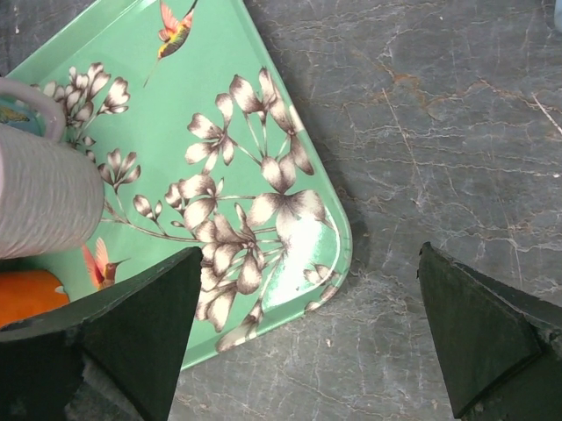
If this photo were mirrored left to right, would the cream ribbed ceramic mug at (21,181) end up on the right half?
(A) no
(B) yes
B
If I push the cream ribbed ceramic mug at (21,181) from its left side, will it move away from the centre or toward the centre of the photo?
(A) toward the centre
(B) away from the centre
A
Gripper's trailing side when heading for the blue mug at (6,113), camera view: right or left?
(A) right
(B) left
A
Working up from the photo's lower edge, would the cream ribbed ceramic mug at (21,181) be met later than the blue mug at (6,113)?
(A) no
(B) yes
A
